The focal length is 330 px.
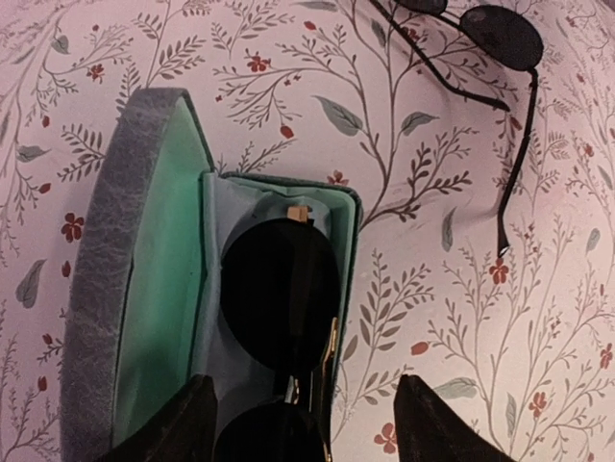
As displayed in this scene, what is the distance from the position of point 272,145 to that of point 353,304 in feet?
0.293

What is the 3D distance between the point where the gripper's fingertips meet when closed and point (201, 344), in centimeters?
5.2

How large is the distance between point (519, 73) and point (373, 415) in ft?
0.817

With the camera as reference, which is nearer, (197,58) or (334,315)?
(334,315)

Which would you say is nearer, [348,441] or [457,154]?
[348,441]

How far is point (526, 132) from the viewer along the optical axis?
0.170 meters

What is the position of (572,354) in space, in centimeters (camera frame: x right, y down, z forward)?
(16.9, 8.1, 14.8)

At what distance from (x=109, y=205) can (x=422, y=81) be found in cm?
18.5

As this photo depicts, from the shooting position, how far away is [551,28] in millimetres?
214

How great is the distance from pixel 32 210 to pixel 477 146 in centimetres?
27.1

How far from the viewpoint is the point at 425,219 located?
0.161 m

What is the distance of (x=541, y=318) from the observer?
0.500 ft

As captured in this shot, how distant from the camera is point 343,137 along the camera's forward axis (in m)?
0.169

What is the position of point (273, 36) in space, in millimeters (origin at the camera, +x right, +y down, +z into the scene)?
(-20, -121, 184)

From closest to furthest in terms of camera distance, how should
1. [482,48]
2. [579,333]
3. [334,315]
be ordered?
1. [334,315]
2. [579,333]
3. [482,48]

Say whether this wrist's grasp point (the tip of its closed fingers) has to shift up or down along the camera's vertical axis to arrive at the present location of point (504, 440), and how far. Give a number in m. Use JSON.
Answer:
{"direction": "down", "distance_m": 0.070}

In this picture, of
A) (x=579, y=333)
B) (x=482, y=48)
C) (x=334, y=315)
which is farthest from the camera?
(x=482, y=48)

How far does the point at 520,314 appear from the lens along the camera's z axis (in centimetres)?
15.3

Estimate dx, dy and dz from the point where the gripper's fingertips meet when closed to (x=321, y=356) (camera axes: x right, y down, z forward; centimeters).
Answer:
(0.6, -0.5, 1.8)

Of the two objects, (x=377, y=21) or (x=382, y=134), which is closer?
(x=382, y=134)

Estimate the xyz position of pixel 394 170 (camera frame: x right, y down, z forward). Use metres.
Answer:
(0.047, -0.029, 0.166)

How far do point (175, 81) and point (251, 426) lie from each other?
0.185m

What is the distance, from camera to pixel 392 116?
17.4cm

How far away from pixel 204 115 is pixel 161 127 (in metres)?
0.094

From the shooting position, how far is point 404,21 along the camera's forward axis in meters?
0.194

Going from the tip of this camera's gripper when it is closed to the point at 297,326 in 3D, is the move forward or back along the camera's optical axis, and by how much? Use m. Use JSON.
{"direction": "forward", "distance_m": 0.021}

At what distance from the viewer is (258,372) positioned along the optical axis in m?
0.134
